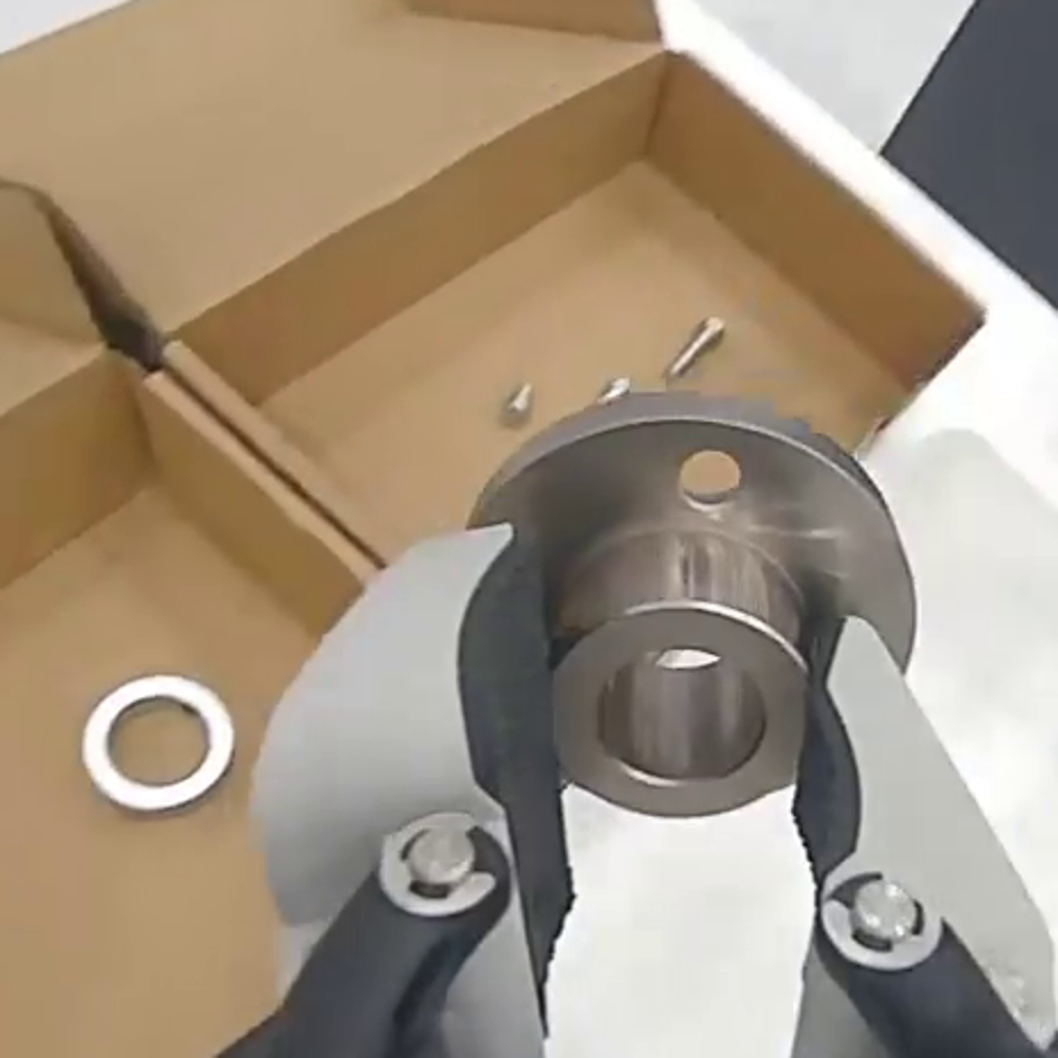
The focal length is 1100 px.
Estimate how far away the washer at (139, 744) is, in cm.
37.4
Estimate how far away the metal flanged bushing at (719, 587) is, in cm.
13.2
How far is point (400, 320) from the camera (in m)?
0.511
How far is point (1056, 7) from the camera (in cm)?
111.1
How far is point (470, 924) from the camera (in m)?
0.089
